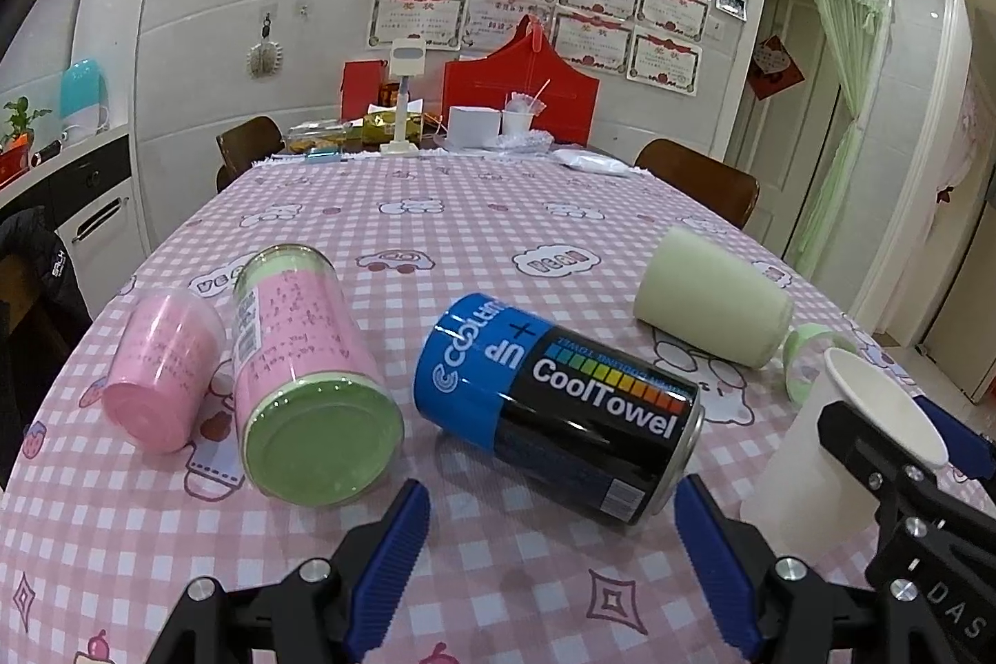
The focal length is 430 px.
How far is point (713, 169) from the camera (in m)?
0.862
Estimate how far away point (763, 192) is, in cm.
200.4
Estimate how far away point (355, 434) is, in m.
0.147
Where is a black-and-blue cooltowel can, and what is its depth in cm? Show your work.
Location: (557, 407)
Opposite edges: (421, 350), (685, 466)
Span in the image = sqrt((685 - 421)**2 + (466 - 350)**2) = 288 px
Physical span ~ 11.3 cm
Depth = focal length * physical span / span in the image = 430 * 11.3 / 288 = 16.9 cm
